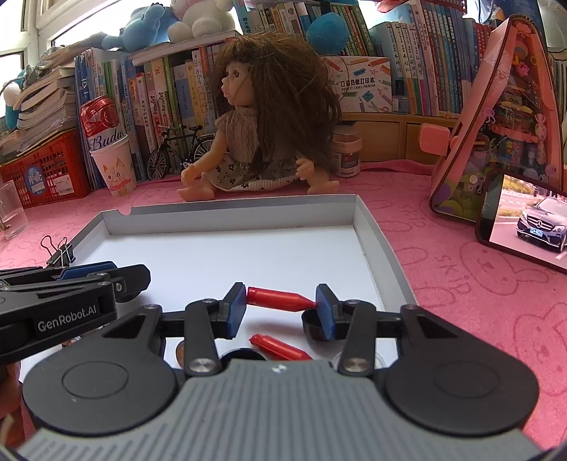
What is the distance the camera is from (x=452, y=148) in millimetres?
254

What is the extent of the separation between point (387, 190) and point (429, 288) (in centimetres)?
18.6

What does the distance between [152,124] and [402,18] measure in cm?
50.8

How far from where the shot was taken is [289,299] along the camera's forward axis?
5.51 inches

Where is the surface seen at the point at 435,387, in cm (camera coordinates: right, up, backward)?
(3.4, -3.6, -4.3)

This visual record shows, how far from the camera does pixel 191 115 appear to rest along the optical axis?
0.443m

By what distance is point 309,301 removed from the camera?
0.141 metres

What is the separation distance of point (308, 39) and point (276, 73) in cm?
16.3

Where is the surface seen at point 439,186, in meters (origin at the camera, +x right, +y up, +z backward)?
(0.177, 0.044, -0.254)

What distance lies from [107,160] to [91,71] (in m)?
0.203

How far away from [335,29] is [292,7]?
10.6 cm

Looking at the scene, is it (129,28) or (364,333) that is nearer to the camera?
(364,333)

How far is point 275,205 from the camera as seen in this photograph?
26.3cm

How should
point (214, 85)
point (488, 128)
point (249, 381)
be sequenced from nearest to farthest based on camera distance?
point (249, 381)
point (488, 128)
point (214, 85)

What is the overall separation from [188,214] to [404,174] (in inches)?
12.82

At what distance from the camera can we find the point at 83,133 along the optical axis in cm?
41.0

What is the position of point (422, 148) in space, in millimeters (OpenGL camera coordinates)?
(174, 95, -282)

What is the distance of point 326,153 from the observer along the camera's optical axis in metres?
0.338

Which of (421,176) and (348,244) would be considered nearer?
(348,244)

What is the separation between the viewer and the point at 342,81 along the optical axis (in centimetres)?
36.9

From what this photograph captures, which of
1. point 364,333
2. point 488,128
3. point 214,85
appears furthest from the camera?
point 214,85

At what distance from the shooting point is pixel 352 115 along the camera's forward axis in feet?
1.272

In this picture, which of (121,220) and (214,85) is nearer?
(121,220)
